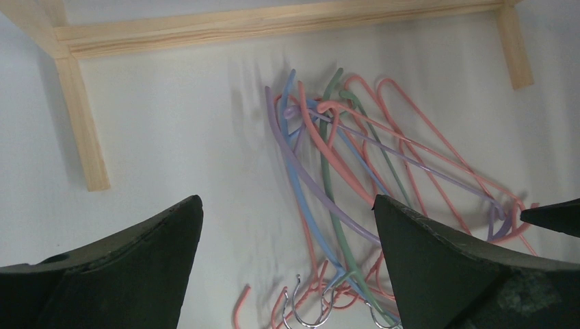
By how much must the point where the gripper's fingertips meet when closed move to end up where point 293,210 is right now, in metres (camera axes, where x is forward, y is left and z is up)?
(0.198, -0.003, -0.035)

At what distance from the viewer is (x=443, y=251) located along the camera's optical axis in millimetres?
82

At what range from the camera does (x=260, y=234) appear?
0.334 metres

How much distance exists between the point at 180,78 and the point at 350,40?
22.0cm

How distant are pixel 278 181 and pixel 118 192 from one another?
16.7 centimetres

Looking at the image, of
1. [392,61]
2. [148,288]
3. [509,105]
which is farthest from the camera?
[509,105]

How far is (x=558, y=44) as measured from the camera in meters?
0.508

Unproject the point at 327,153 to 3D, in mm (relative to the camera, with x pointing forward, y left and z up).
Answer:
(326, -40, 14)

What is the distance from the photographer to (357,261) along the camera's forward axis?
36.8 cm

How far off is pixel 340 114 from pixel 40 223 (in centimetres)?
33.6

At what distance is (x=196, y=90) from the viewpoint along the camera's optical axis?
32.4cm

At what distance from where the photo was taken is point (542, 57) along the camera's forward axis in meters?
0.494

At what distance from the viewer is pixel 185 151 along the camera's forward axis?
1.039ft

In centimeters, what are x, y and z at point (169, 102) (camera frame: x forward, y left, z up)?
(31.5, 13.1, 6.8)

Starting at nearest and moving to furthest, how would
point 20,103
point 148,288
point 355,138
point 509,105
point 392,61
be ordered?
point 148,288
point 20,103
point 355,138
point 392,61
point 509,105

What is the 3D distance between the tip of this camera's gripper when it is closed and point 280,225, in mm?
199

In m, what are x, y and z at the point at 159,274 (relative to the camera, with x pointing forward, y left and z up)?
(0.099, 0.045, -0.037)

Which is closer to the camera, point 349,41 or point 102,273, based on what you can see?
point 102,273

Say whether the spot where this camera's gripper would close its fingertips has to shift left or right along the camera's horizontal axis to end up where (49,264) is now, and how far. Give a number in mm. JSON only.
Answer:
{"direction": "left", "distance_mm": 54}

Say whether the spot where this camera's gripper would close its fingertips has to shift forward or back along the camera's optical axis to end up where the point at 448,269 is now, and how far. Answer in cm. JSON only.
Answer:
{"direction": "back", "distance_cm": 6.9}

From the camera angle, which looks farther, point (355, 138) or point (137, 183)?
point (355, 138)

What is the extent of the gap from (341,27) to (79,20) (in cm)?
29.6

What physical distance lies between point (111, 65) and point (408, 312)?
1.110ft

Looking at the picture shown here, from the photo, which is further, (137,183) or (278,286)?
(278,286)

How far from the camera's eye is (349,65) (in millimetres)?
382

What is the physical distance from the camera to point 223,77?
33.3 cm

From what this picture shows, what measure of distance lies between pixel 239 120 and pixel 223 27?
0.103 m
